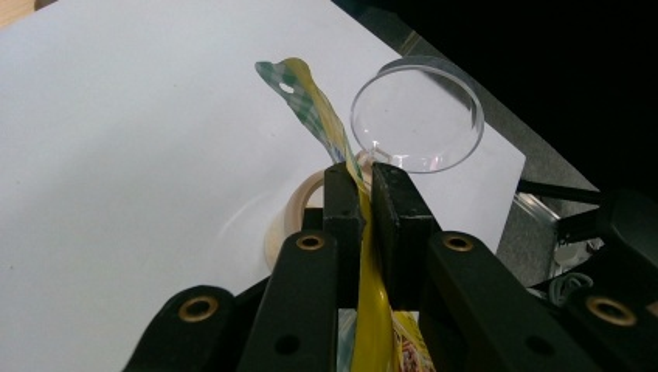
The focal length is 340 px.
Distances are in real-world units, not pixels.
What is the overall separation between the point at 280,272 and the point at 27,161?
0.293 m

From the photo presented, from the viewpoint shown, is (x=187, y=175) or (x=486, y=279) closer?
(x=486, y=279)

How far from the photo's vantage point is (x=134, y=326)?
24.2 cm

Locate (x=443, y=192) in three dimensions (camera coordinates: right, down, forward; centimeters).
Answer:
(13.0, 0.8, 38.5)

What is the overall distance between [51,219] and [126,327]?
9.8 centimetres

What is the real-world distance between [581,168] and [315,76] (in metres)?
1.380

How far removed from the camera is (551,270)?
4.360ft

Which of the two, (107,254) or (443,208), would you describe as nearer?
(107,254)

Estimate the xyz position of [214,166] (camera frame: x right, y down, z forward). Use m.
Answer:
(-0.103, -0.018, 0.305)

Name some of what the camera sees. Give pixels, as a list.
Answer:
- clear round lid (418, 117)
- yellow film (311, 101)

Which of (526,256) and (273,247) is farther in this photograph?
(526,256)

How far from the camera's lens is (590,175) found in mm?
1332

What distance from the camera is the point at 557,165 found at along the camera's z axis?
4.960ft

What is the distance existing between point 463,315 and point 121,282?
265 millimetres

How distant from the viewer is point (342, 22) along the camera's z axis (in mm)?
429

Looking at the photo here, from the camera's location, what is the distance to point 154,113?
302 mm

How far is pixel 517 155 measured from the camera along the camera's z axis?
449 mm

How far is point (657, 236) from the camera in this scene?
0.345m
